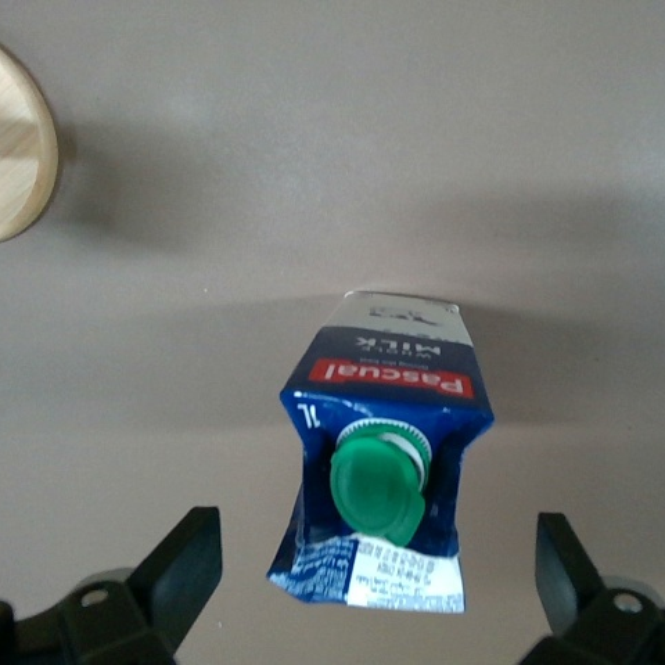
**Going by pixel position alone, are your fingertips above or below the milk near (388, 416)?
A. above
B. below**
B.

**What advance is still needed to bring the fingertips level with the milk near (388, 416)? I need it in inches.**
0.5 inches

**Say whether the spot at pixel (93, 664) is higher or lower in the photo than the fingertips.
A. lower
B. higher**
A.

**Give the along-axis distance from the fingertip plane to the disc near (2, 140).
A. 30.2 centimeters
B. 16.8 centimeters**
B.

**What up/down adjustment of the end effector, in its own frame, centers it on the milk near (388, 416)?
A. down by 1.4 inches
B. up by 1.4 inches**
B.

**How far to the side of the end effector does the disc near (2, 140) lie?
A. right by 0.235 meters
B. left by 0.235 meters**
B.

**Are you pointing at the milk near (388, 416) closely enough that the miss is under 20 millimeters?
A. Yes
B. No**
B.

